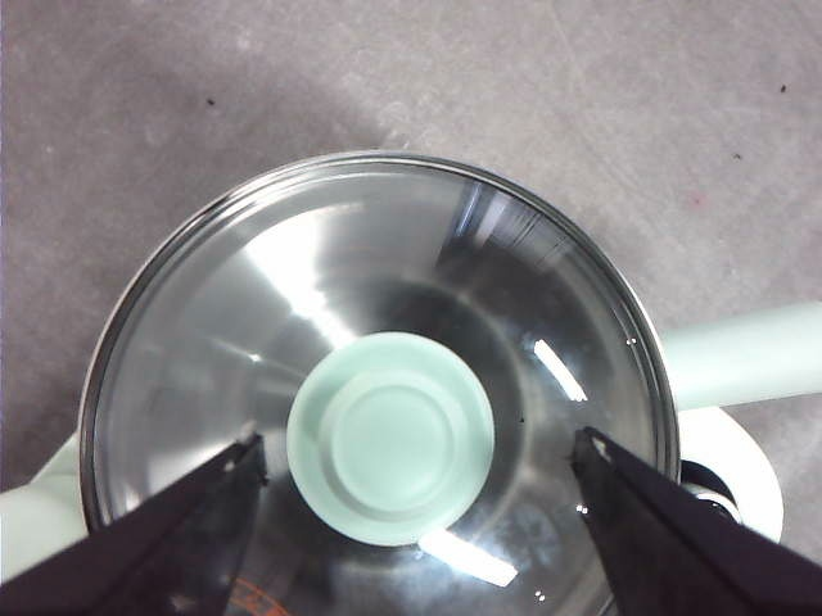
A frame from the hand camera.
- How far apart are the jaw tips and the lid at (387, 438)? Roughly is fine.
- Looks like 1 centimetre.
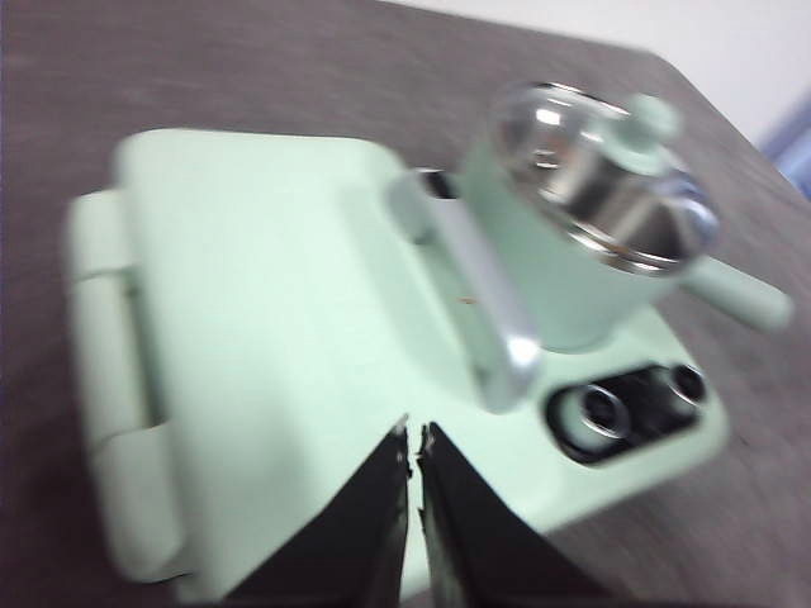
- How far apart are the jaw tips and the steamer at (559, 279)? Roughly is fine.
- Looks like 22 centimetres.
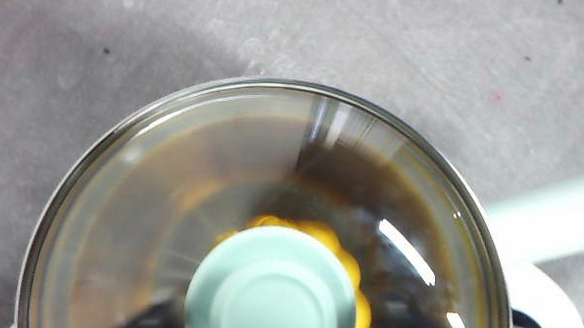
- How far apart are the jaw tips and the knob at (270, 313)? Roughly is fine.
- Looks like 2 centimetres.
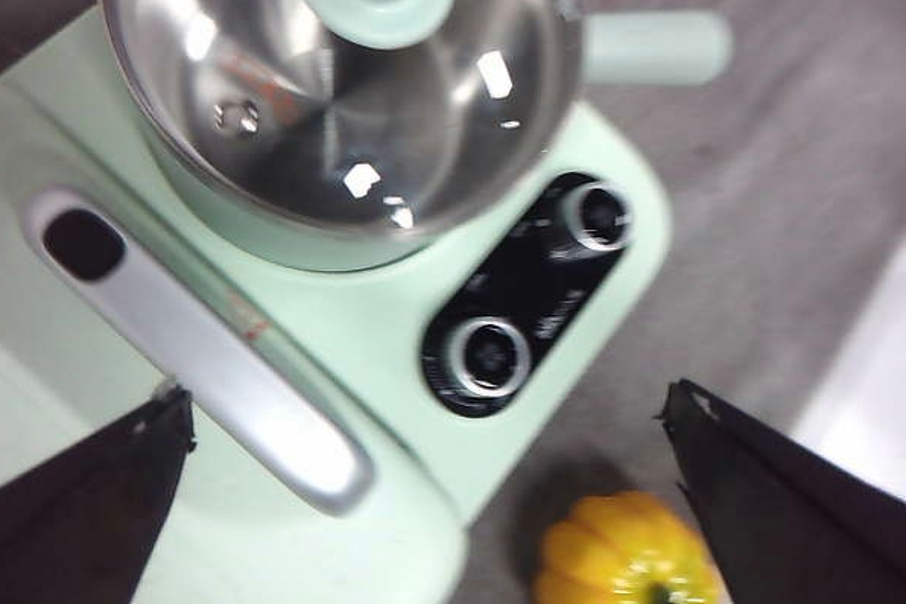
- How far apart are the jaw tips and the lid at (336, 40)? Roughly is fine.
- Looks like 13 centimetres.
